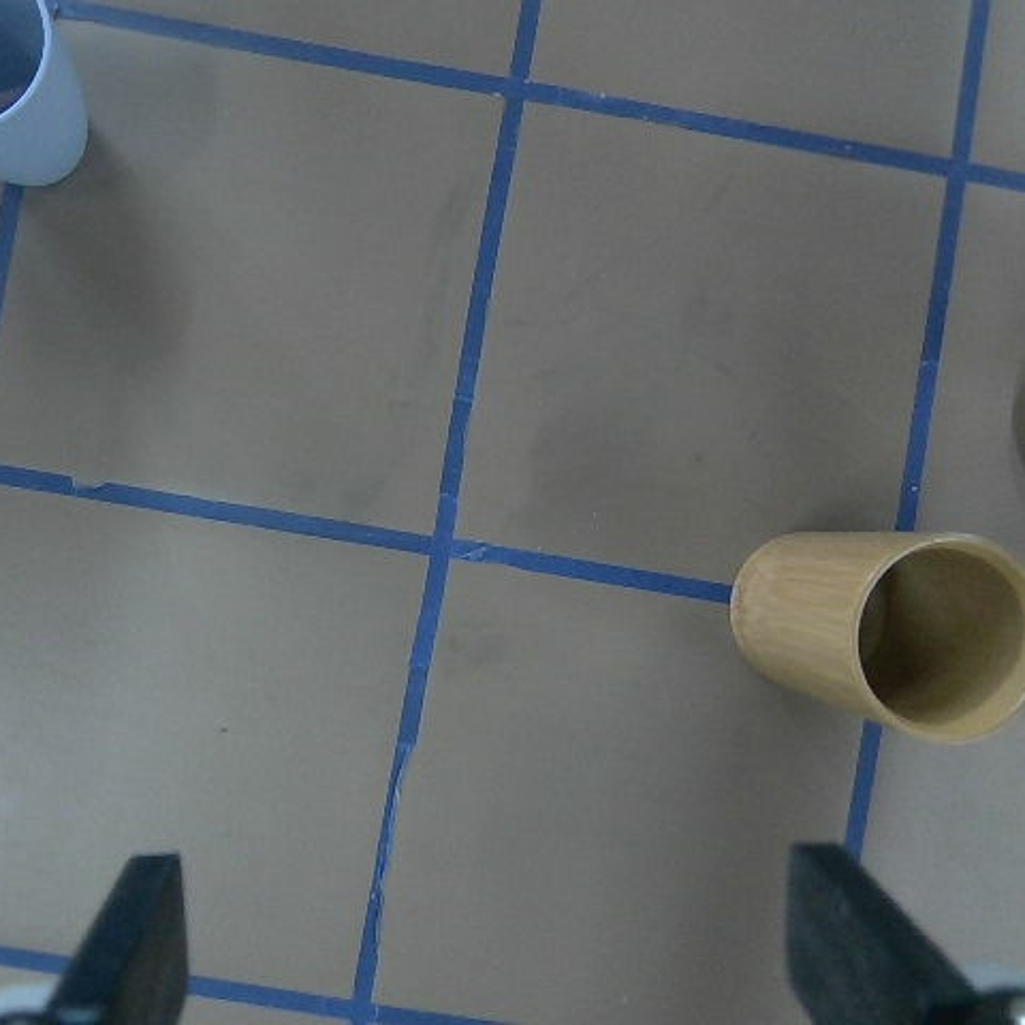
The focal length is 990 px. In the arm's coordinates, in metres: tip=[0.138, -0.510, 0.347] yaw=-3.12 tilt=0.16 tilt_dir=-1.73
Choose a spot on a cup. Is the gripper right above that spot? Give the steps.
Cup: pixel (917, 631)
Where the gripper would land: (412, 671)
Gap right in the image ≈ 0.240 m
Gap up in the image ≈ 0.019 m
Image right, in the arm's axes = (cos(yaw), sin(yaw)) = (cos(-3.12), sin(-3.12)) = (-1.000, -0.022)
Image up, in the arm's axes = (-sin(yaw), cos(yaw)) = (0.022, -1.000)
Move = gap right · image right + gap up · image up = 0.240 · (-1.000, -0.022) + 0.019 · (0.022, -1.000) = (-0.240, -0.024) m
Goal = tip + move = (0.138, -0.510) + (-0.240, -0.024) = (-0.102, -0.534) m
Length of the move = √((-0.240)² + (-0.024)²) = 0.241 m
Lined up (within 0.02 m)? 0.241 ≥ 0.02, so no
